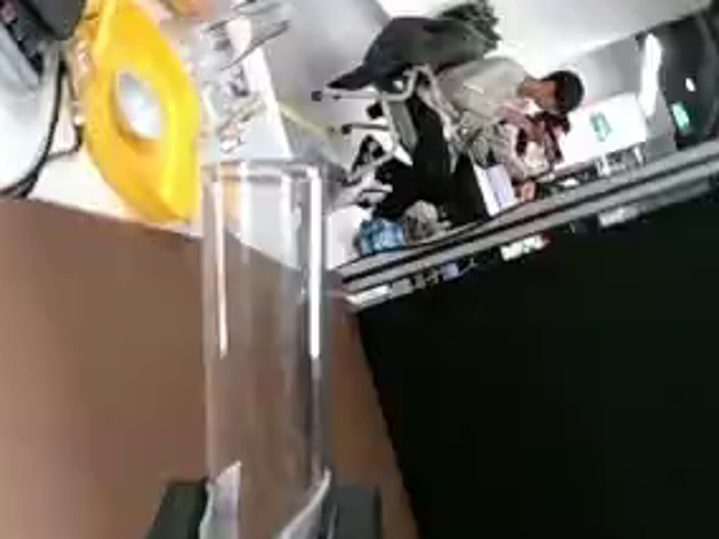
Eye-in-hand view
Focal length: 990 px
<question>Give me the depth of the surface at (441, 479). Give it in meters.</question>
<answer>1.38 meters</answer>
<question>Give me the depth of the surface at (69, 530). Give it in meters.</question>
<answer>0.60 meters</answer>
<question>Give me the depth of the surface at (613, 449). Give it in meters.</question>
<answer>1.32 meters</answer>
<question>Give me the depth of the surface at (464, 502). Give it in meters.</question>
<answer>1.37 meters</answer>
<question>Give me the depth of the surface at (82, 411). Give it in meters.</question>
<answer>0.65 meters</answer>
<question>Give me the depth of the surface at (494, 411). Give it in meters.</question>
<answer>1.36 meters</answer>
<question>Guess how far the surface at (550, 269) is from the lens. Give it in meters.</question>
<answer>1.36 meters</answer>
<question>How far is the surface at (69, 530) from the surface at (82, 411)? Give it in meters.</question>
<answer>0.08 meters</answer>
